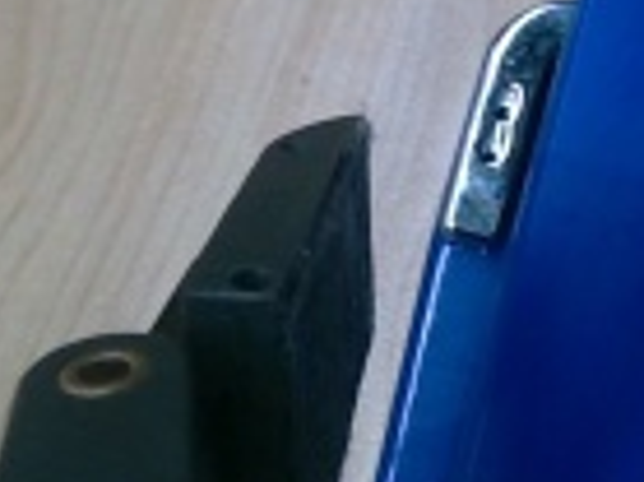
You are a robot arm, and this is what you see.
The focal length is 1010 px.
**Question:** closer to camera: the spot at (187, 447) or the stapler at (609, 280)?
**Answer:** The spot at (187, 447).

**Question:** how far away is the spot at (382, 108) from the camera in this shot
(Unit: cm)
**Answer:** 19 centimetres, roughly.

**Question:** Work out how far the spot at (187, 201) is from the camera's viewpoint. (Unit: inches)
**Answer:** 8 inches from the camera.

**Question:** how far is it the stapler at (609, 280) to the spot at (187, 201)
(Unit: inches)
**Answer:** That's roughly 4 inches.

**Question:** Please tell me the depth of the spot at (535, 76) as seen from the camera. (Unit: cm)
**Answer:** 16 centimetres, roughly.

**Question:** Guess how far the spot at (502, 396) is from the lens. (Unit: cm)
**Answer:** Roughly 12 centimetres from the viewpoint.

